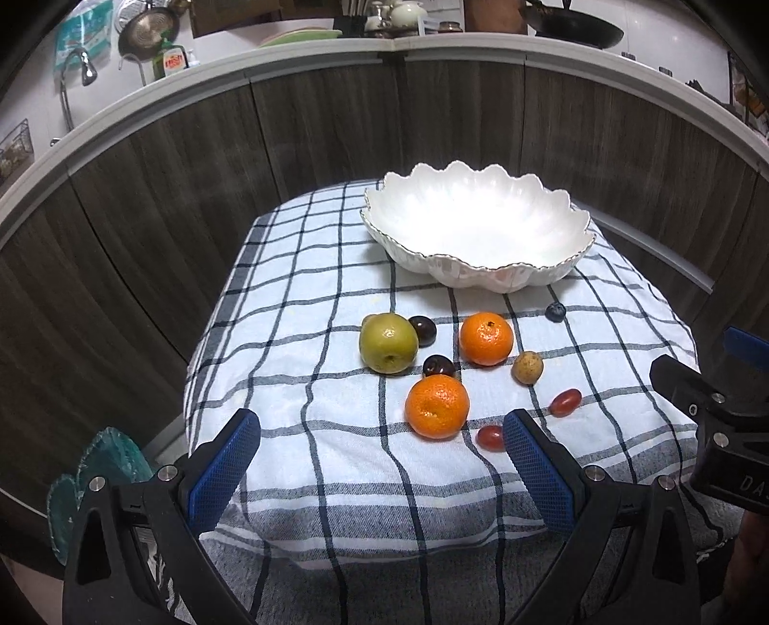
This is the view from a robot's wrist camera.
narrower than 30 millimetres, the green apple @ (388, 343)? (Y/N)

N

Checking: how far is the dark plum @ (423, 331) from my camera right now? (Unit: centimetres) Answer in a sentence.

The dark plum @ (423, 331) lies at roughly 25.3 centimetres from the camera.

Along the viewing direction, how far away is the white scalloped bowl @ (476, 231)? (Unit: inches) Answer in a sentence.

The white scalloped bowl @ (476, 231) sits 14.9 inches from the camera.

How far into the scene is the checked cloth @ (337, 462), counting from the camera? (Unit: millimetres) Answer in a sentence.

Relative to the camera, the checked cloth @ (337, 462) sits at a depth of 196 millimetres.

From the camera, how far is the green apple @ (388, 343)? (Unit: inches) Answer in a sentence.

The green apple @ (388, 343) lies at roughly 8.7 inches from the camera.

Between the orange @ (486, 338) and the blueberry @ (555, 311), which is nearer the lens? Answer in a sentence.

Of the blueberry @ (555, 311) and the orange @ (486, 338), the camera is closer to the orange.

